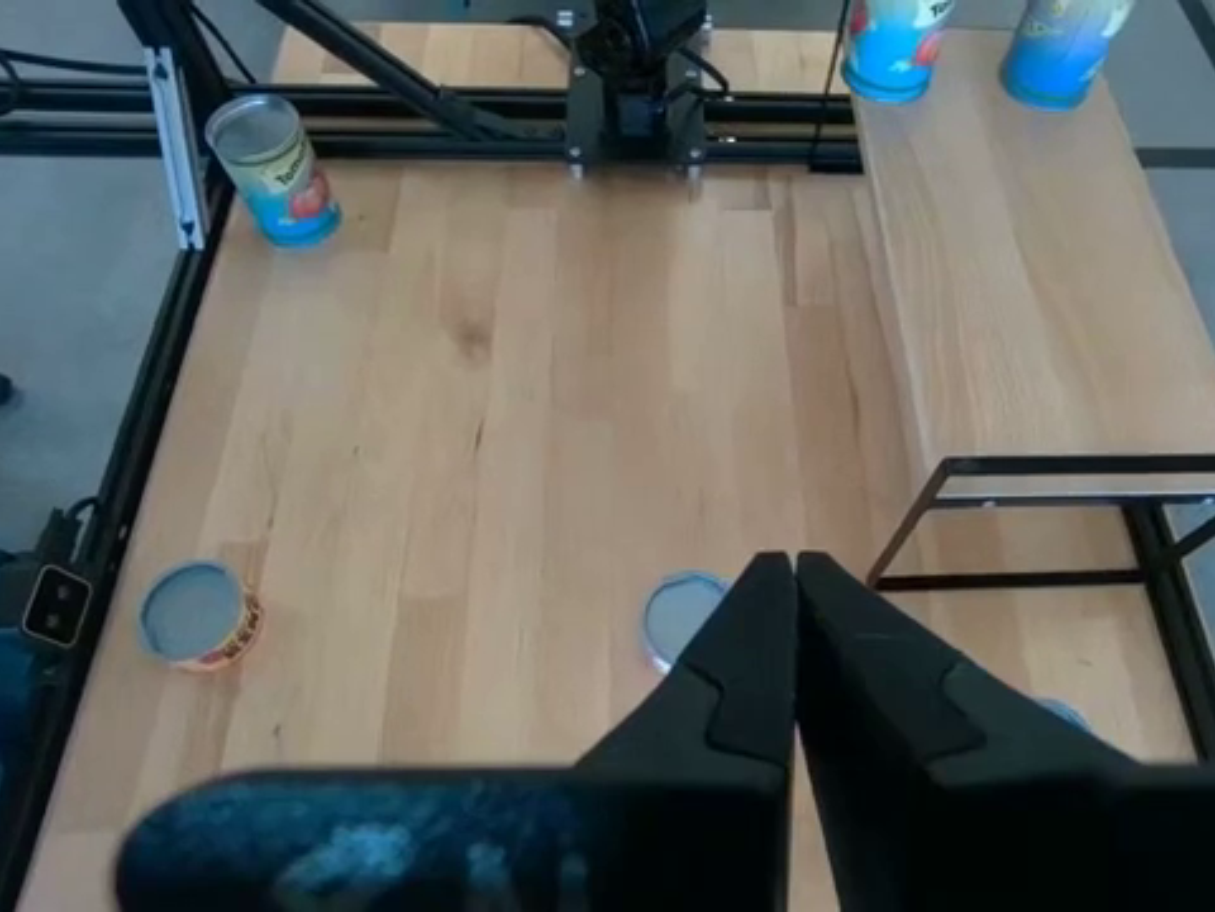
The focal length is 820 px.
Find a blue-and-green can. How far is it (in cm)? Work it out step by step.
Pixel: (256, 127)
Endpoints: (241, 191), (310, 149)
Apparent size = √((310 - 241)² + (191 - 149)²) = 81 px
True size ≈ 6.3 cm
Depth = focal length · true size / apparent size = 820 · 6.3 / 81 = 63.8 cm
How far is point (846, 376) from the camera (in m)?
0.659
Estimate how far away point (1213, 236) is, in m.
1.867
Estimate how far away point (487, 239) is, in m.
0.705
